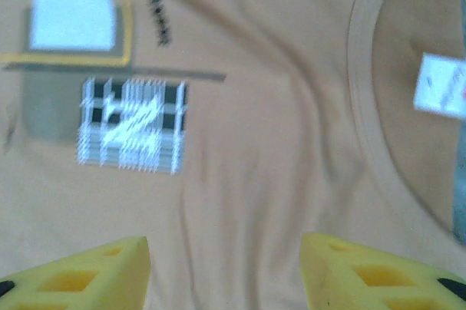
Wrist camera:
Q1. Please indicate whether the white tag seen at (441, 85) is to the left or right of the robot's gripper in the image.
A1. right

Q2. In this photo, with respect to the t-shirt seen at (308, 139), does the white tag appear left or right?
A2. right

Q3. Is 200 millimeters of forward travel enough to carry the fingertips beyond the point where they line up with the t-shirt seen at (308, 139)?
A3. yep

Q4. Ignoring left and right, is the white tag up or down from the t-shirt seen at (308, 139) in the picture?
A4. up

